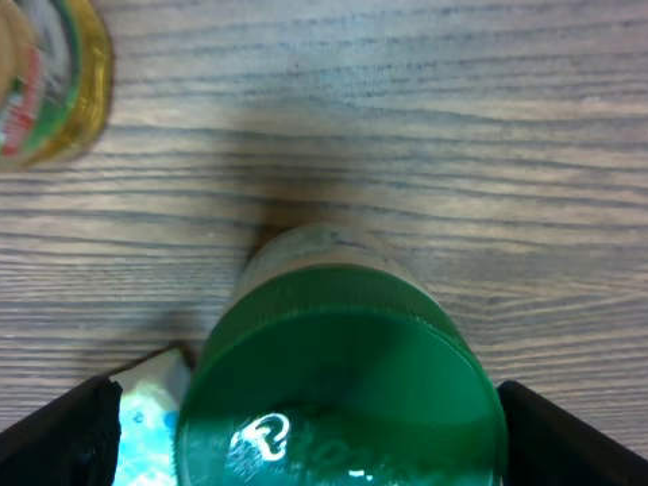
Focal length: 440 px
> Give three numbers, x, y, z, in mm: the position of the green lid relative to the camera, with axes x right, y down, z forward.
4, 27, 75
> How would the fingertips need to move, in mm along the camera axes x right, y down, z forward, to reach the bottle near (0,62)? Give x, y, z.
-70, -74, 1
